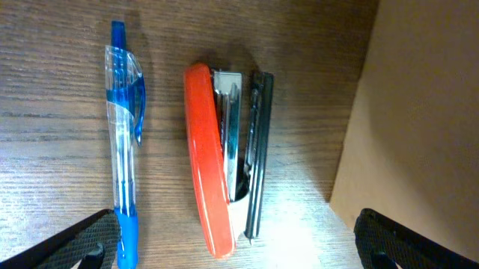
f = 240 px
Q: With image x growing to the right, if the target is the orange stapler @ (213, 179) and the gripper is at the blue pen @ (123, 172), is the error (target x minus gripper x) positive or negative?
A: positive
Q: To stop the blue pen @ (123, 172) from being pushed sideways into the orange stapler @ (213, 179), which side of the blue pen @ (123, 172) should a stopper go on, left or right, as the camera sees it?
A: right
